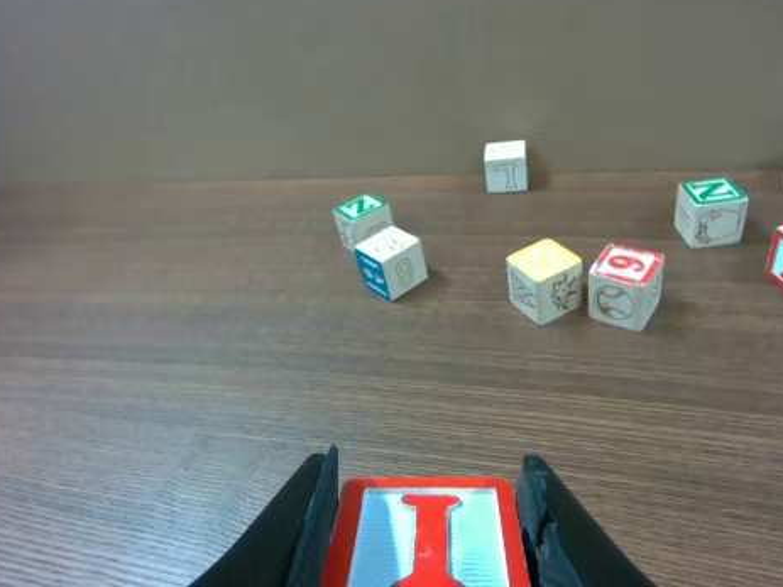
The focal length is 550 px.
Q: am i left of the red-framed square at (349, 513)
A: no
